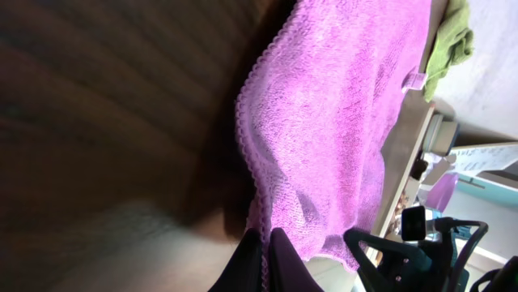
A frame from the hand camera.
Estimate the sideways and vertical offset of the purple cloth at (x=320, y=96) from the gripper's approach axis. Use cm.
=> Move the gripper 3 centimeters to the right and 4 centimeters up.
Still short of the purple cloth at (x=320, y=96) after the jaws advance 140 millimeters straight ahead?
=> Nope.
